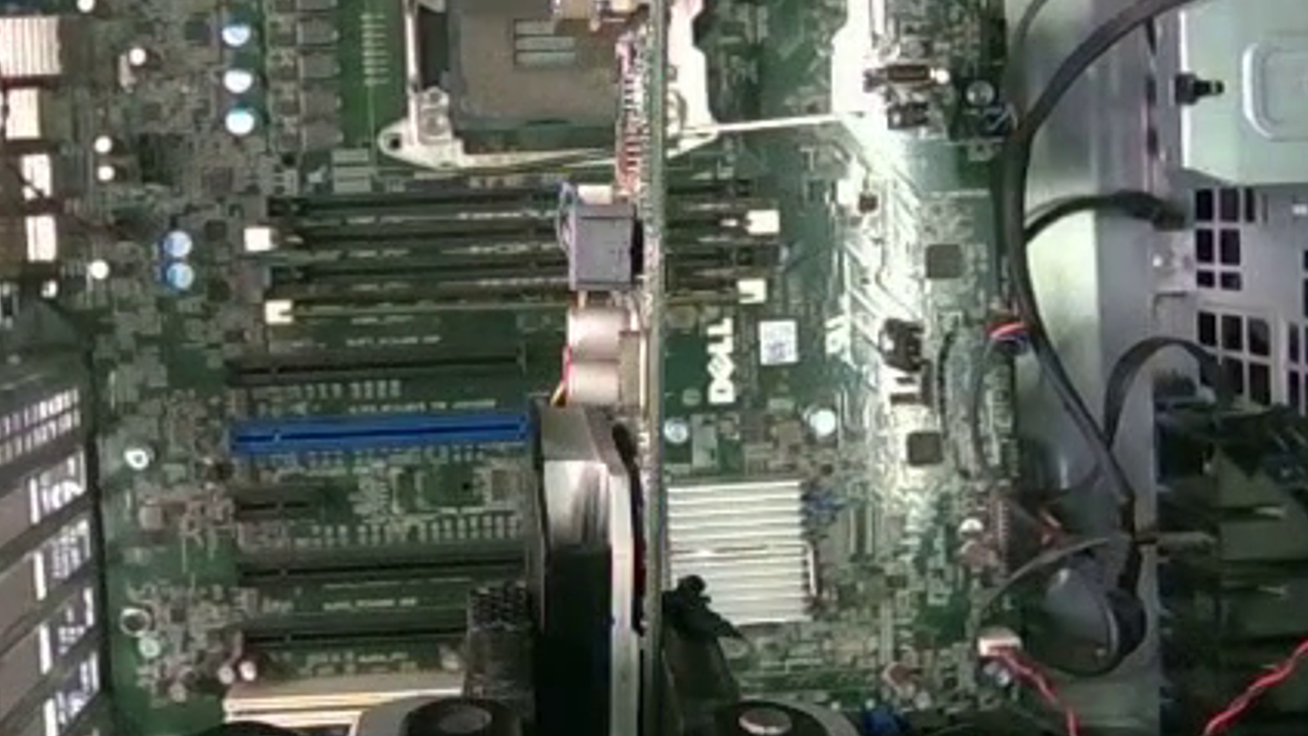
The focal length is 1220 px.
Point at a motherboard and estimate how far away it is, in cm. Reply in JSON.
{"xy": [310, 180], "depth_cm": 37.0}
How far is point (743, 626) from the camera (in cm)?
37.6
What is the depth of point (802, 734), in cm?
10.4
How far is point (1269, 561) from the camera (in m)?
0.309
